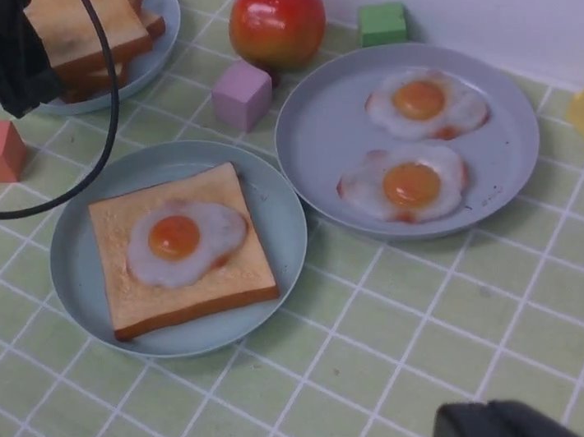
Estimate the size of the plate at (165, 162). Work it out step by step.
Physical size ≈ 18.8 cm
Edges: (89, 333), (269, 165)
Size in the image = √((269 − 89)² + (333 − 165)²) = 246 px
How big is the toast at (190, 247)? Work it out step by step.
Physical size ≈ 11.3 cm
Edges: (103, 272), (254, 230)
Size in the image = √((254 − 103)² + (272 − 230)²) = 157 px
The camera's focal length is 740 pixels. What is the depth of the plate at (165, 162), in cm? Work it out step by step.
Distance from the camera = focal length × physical size / size in the image = 740 × 18.8 / 246 = 56.6 cm
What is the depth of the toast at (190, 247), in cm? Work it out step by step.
Distance from the camera = focal length × physical size / size in the image = 740 × 11.3 / 157 = 53.3 cm
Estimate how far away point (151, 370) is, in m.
0.514
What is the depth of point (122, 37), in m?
0.644
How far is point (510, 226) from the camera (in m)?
0.525
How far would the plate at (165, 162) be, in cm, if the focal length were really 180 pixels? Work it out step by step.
Distance from the camera = focal length × physical size / size in the image = 180 × 18.8 / 246 = 13.8 cm
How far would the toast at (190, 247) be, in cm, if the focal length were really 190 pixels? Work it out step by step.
Distance from the camera = focal length × physical size / size in the image = 190 × 11.3 / 157 = 13.7 cm
